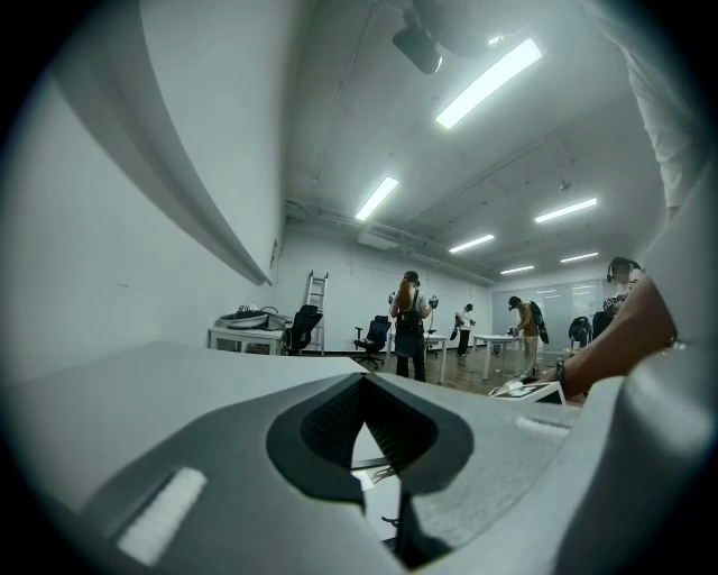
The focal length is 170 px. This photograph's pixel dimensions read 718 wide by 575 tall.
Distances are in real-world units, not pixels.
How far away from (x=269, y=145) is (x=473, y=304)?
7.193 meters

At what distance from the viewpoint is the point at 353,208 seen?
348.1 centimetres

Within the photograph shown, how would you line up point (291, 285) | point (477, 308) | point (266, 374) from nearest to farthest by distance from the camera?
point (266, 374)
point (291, 285)
point (477, 308)

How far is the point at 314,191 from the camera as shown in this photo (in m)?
2.960

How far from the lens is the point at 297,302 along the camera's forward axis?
11.135 feet

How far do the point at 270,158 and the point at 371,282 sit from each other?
3.263 metres

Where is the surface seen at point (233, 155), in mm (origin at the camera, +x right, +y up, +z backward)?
(-727, 759, -687)

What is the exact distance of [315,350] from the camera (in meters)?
3.374

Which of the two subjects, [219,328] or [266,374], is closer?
[266,374]

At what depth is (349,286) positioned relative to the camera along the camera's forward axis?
12.820 feet

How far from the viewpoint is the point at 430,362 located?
359.9cm

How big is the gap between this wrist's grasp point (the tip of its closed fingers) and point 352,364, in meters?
0.782

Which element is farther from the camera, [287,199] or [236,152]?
[287,199]

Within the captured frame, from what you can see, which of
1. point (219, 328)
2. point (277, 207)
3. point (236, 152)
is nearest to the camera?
point (236, 152)

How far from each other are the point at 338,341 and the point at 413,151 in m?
3.770

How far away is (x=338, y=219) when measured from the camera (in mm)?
3499

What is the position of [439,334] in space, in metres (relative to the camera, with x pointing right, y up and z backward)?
(2.422, -1.439, -4.844)

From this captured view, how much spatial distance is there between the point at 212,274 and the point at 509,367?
5.055 meters

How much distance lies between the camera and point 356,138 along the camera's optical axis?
185.2 cm

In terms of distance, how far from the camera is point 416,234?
4.594 meters

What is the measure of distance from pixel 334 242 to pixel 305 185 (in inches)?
58.47

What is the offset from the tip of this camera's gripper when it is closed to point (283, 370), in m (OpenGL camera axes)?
(-0.318, -0.278, -0.495)

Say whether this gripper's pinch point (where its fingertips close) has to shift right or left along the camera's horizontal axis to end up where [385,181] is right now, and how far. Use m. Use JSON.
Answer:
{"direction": "right", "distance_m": 0.323}

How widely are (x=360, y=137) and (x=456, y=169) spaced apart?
5.072 feet

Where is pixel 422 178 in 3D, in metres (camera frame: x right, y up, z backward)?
(1.041, 1.848, -2.471)

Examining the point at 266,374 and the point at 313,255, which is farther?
the point at 313,255

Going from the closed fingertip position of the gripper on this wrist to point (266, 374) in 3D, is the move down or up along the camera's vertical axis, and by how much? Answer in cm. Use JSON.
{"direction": "down", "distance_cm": 26.4}
